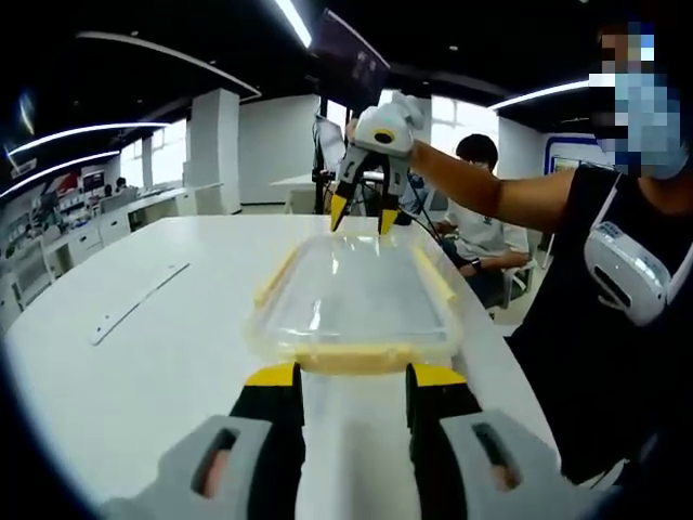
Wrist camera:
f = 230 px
Prompt: How far away does pixel [187, 407] sit from the point where this was shot?
Response: 13.8 centimeters.

Prompt: Depth reading at pixel [225, 203]?
Response: 369.8 centimeters.

Prompt: how far is it pixel [354, 126] to pixel [429, 249]
Response: 34.5 centimeters.

Prompt: If I'm looking through this camera, how far away is pixel [354, 126]?
Response: 28.9 centimeters.

Prompt: I need to know if pixel [269, 174] is closer than 260 centimeters to the camera.
Response: No.

Prompt: Which one is deeper in the image, pixel [289, 209] or pixel [407, 155]?
Response: Pixel [289, 209].

